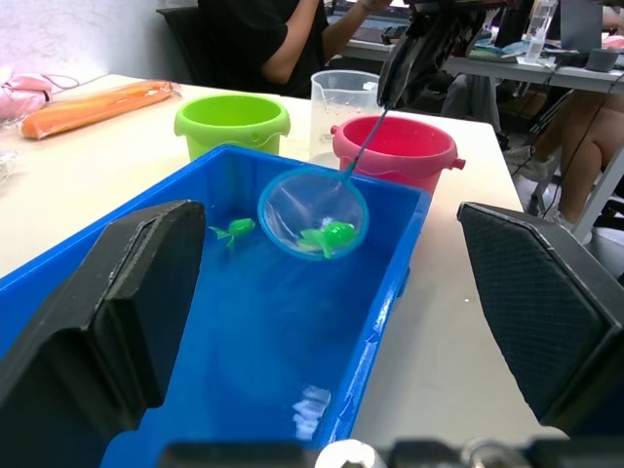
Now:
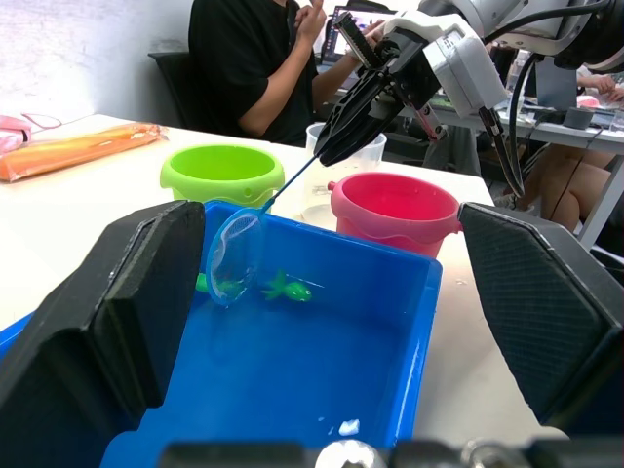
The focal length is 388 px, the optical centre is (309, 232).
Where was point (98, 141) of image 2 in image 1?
[115, 99]
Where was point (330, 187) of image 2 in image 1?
[332, 130]
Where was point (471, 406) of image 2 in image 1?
[456, 321]
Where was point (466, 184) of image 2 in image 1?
[474, 131]
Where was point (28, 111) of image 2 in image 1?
[47, 72]
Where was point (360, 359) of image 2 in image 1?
[357, 283]
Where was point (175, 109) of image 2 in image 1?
[185, 66]
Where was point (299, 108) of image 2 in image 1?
[309, 60]
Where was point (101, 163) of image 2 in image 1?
[119, 120]
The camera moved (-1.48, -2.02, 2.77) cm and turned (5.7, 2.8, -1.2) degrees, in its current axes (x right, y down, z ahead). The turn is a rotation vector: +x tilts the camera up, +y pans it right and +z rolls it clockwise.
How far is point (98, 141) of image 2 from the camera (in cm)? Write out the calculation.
Same point in image 1: (115, 99)
Lens distortion: small
Without the rotation = (115, 99) rotated by (-5.7, -2.8, 1.2) degrees = (99, 134)
Disparity in y = 134 - 141 = -7 px, too small to triangulate
Depth by eye ≈ 60.0 cm
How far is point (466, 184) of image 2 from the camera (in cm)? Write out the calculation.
Same point in image 1: (474, 131)
Lens distortion: small
Without the rotation = (474, 131) rotated by (-5.7, -2.8, 1.2) degrees = (451, 176)
Disparity in x = 451 - 466 = -15 px
Pixels from centre = 451 - 309 = 142 px
Depth = (focal length * move right - pixels from centre * move ahead) / disparity = (388 * (-1.48) - 142 * 2.77) / (-15) = (-574.24 - 393.34) / (-15) = -967.58 / (-15) = 64.5 cm
